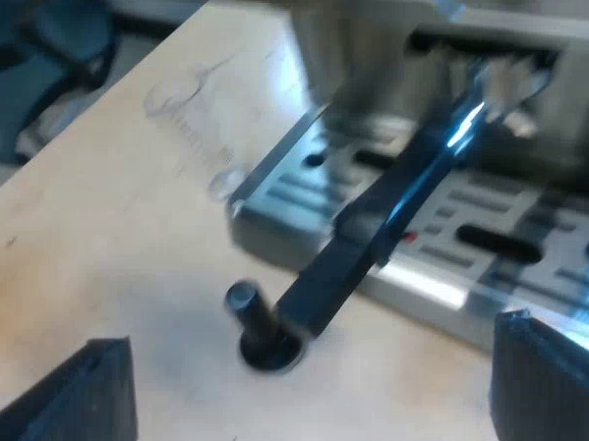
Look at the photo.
Measured point to point, the drip tray at pixel [508, 252] and the black-knobbed tamper at pixel [259, 331] are 6.7 inches apart.
Looking at the drip tray at pixel [508, 252] and point [213, 211], the camera sits closer to the drip tray at pixel [508, 252].
The black-knobbed tamper at pixel [259, 331] is at a depth of 16.2 inches.
In this photo, of point [532, 347] and point [499, 292], the one closer to the camera is point [532, 347].
The distance from the camera to point [320, 195] is 17.8 inches.
When point [270, 407] and point [277, 100] are compared by camera distance, the farther is point [277, 100].
As far as I can tell, point [371, 146] is 18.4 inches from the camera.
